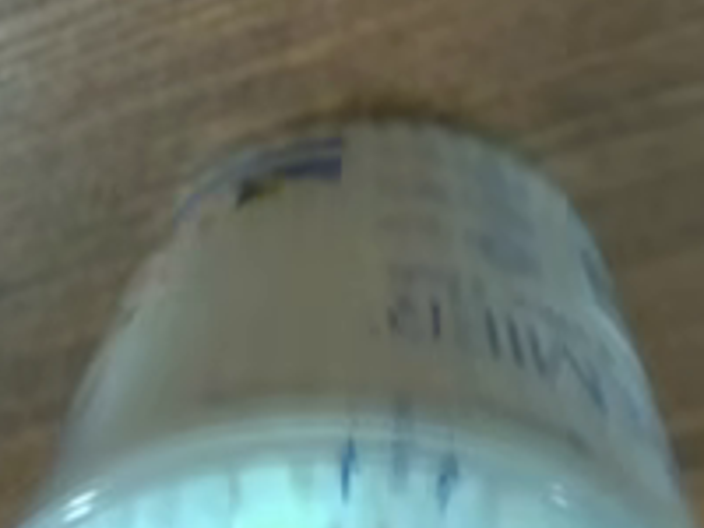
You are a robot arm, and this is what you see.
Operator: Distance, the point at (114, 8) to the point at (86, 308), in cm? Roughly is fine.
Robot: 5 centimeters
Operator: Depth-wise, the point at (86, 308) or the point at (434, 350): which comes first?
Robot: the point at (434, 350)
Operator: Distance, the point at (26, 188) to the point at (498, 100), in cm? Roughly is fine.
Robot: 7 centimeters
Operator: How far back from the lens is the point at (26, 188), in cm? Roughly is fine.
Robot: 17 centimeters
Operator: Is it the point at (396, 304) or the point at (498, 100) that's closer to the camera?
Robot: the point at (396, 304)
